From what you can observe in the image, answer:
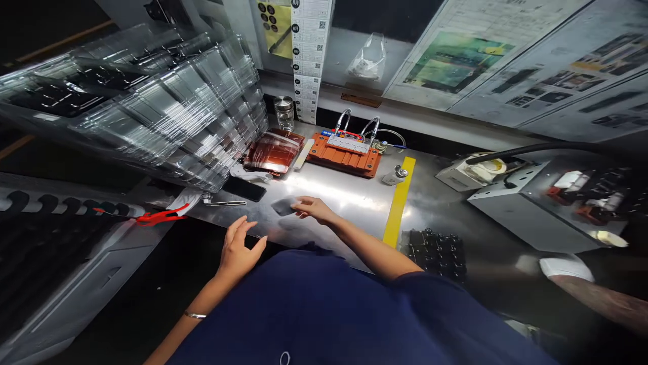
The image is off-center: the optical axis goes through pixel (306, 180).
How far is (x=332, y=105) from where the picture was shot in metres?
0.638

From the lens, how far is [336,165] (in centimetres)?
66.9

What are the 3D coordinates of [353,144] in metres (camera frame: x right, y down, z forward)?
(0.188, -0.190, 0.636)

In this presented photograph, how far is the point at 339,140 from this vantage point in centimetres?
64.2

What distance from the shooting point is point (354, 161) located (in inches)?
24.78

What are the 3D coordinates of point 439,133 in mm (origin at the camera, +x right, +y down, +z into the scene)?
(517, -237, 619)

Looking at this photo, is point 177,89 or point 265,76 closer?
point 177,89

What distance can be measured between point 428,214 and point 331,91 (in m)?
0.747

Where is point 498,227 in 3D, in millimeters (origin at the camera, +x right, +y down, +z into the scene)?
(829, 270, 687)

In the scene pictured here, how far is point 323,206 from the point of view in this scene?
0.394 meters

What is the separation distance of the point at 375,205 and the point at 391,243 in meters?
0.185

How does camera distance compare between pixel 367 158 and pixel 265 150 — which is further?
pixel 265 150

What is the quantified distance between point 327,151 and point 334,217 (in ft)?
1.270

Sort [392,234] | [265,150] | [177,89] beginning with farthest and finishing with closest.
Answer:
[265,150] > [392,234] > [177,89]

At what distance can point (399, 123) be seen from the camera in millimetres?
624

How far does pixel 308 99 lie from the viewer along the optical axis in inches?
24.06

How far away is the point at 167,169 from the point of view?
1.257 ft

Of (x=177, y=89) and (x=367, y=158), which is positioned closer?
(x=177, y=89)

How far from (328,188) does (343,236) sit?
32.8 centimetres

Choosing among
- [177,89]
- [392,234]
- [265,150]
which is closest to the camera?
[177,89]

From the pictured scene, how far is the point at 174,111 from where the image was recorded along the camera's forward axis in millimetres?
325

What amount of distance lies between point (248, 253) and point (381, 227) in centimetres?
52.5

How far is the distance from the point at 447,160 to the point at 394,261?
0.736 metres
